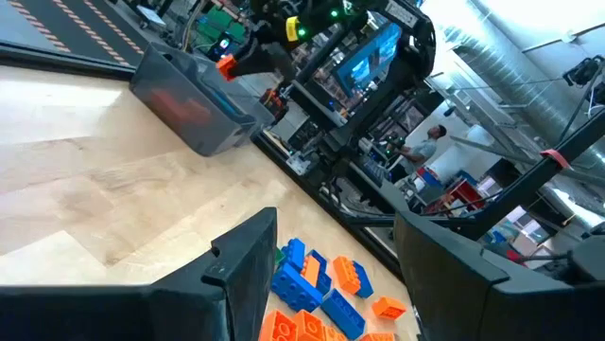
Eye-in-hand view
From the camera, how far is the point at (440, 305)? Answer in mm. ~74 mm
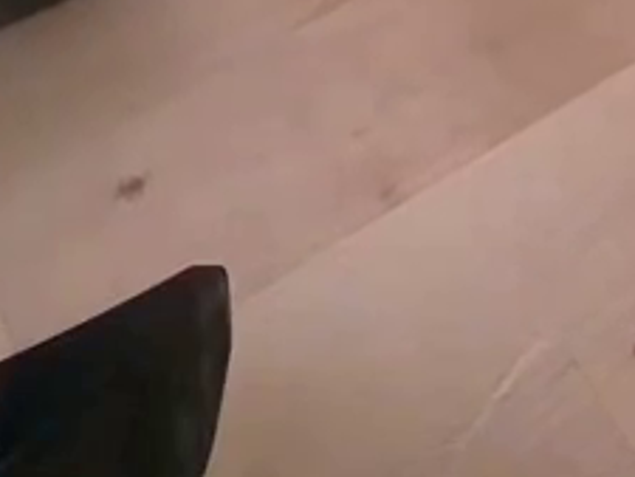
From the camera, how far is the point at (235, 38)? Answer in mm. ~210 mm
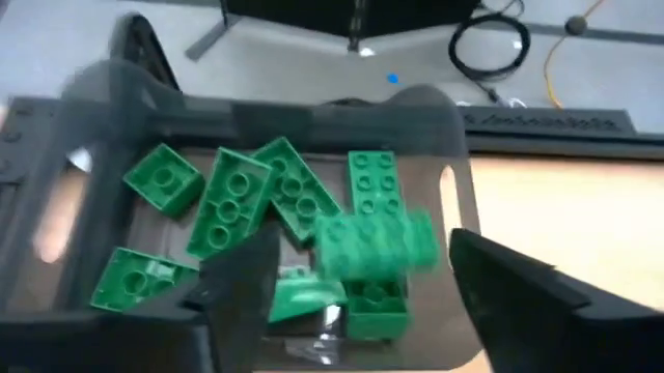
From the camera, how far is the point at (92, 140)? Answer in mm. ~179 mm
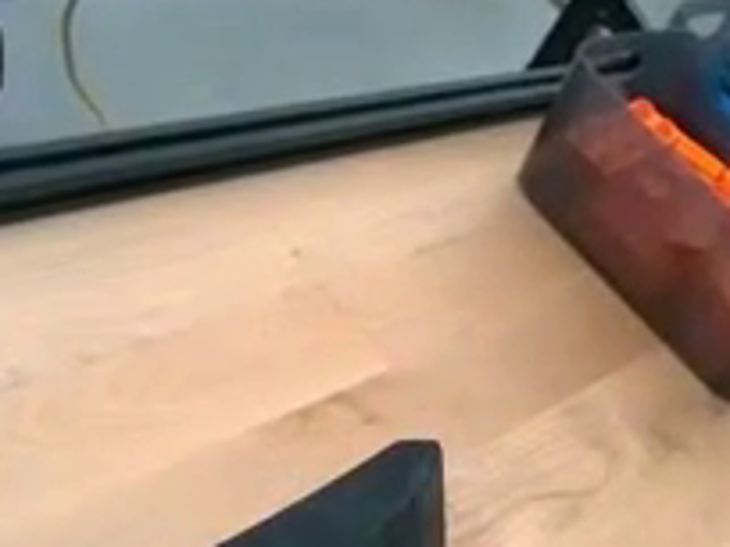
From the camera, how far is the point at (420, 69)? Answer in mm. ~2278 mm
